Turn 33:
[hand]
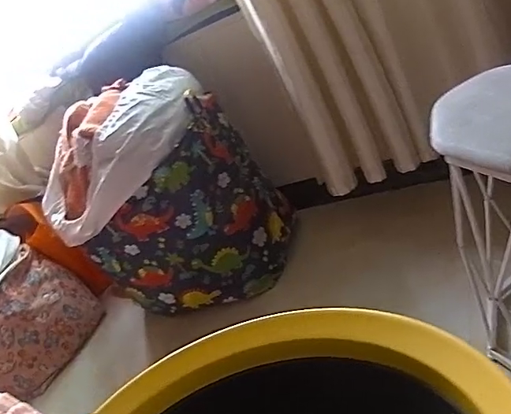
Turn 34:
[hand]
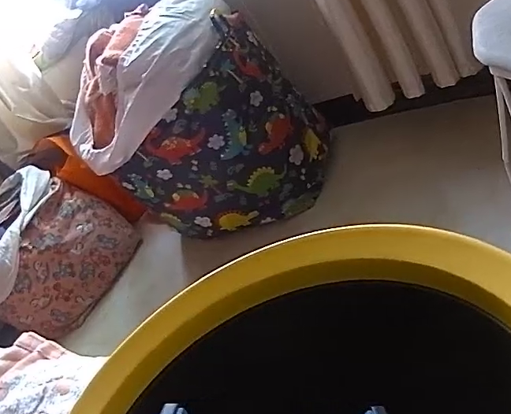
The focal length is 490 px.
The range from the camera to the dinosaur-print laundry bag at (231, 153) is one hundred eleven centimetres.
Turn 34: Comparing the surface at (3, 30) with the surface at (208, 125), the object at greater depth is the surface at (3, 30).
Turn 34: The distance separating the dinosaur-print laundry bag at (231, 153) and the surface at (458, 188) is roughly fifty-one centimetres.
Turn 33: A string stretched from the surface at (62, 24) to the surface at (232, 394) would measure one hundred seventy-seven centimetres.
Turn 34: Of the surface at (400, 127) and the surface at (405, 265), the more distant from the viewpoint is the surface at (400, 127).
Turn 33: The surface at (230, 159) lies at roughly one hundred twenty centimetres from the camera.
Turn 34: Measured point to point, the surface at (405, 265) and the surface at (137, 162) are one hundred centimetres apart.
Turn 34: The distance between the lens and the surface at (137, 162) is one hundred fourteen centimetres.
